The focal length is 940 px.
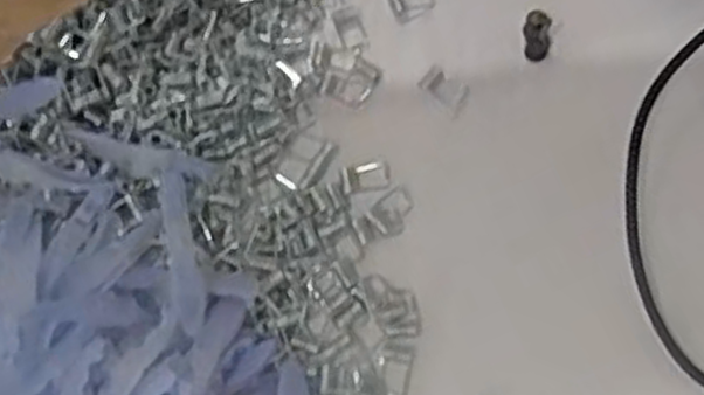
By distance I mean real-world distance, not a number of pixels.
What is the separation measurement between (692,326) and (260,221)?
7.87 inches

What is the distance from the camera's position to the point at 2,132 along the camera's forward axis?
0.443 metres

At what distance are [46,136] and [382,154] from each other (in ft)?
0.535

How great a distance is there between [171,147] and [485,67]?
162 mm

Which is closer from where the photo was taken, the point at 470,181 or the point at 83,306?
the point at 83,306

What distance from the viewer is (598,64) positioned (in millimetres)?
470

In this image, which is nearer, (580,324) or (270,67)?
(580,324)

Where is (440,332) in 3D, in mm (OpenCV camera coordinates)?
(39, 61, 422)

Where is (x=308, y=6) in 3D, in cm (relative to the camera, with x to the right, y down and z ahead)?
(-2.3, -10.0, 48.9)

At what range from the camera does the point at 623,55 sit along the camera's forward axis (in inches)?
18.46

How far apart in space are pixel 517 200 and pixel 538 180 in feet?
0.047

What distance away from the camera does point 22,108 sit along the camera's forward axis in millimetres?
441

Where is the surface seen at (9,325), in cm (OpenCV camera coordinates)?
(-15.1, 5.7, 41.1)

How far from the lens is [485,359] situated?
41.8 cm

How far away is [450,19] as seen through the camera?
1.603ft

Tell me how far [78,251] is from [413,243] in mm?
155

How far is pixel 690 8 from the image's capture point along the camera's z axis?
1.554ft

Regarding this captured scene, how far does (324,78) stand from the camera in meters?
0.475

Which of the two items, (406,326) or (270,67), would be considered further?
(270,67)

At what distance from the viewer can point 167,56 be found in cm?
46.8

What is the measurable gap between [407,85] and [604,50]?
3.91 inches
